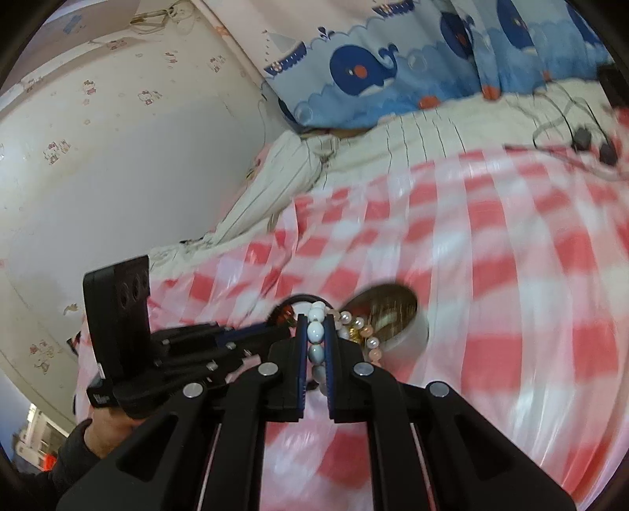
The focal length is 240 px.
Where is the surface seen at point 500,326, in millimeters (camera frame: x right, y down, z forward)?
(169, 57, 168)

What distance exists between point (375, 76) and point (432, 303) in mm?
886

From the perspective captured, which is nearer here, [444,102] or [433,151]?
[433,151]

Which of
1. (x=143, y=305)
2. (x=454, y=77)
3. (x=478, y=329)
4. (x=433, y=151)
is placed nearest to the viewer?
(x=143, y=305)

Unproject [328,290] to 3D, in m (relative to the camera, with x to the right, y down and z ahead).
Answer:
(0.017, 0.038, 0.341)

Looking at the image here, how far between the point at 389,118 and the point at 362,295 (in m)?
0.779

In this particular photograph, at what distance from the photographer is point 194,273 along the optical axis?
50.7cm

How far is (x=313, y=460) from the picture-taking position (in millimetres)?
180

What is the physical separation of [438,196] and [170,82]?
4.303 ft

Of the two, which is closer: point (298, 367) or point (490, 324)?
point (298, 367)

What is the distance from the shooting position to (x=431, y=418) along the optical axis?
0.057m

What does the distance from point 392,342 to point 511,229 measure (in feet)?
0.735

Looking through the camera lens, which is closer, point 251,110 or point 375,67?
point 375,67

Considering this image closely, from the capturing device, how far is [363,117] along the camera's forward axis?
803 mm

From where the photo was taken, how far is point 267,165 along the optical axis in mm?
778

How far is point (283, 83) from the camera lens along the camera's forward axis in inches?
31.01

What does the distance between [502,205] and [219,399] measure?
385 millimetres

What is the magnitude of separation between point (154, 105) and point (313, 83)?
0.747 metres

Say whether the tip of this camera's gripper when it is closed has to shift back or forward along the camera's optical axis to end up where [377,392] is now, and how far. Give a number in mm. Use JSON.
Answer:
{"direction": "back", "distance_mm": 62}

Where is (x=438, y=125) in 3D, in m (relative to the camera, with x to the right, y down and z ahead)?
(0.360, -0.404, 0.559)

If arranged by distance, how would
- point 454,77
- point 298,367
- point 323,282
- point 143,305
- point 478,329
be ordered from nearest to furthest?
point 298,367 → point 143,305 → point 478,329 → point 323,282 → point 454,77

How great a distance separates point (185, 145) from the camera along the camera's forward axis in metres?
0.892

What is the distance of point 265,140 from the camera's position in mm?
1123

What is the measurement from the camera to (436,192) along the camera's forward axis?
1.302 ft

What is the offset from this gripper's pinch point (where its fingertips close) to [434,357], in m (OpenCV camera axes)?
(0.112, 0.053, 0.071)

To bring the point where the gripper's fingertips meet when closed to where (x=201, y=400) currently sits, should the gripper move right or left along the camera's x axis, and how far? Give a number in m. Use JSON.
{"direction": "left", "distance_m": 0.037}

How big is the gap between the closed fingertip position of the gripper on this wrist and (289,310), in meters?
0.067
